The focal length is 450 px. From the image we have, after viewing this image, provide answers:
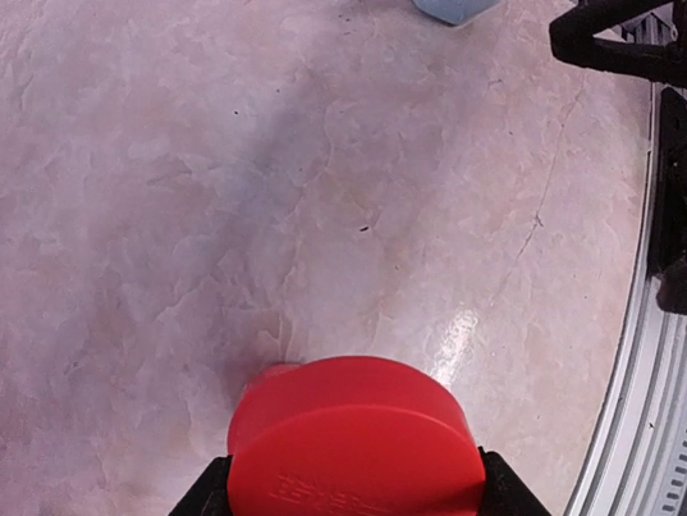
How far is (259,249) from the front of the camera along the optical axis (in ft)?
0.791

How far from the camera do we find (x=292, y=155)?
0.839 ft

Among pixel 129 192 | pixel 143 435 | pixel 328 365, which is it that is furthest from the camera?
pixel 129 192

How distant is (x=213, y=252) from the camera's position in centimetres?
23.6

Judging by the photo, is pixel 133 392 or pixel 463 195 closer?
pixel 133 392

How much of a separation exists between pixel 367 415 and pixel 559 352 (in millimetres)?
237

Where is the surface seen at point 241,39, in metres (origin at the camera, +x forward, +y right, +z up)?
(0.265, -0.067, 0.142)

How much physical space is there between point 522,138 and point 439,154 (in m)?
0.069

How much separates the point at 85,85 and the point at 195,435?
0.220 metres

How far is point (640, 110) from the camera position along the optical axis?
0.330 m

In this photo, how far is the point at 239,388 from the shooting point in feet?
0.736

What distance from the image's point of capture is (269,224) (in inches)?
9.64

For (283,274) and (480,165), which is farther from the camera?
(480,165)

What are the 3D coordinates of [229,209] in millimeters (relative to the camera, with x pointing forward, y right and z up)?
(242, -62, 27)

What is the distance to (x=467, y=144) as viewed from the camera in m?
0.281

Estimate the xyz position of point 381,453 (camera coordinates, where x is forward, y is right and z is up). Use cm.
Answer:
(7.5, 0.7, -3.5)

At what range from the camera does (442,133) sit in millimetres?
278

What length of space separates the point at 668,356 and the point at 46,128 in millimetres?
464

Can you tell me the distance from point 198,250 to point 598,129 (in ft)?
1.006

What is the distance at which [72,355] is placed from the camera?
20.9 cm

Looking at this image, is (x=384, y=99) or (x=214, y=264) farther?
(x=384, y=99)

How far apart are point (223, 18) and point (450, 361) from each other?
261 mm

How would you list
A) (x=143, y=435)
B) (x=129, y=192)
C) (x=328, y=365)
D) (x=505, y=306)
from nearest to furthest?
(x=328, y=365), (x=143, y=435), (x=129, y=192), (x=505, y=306)
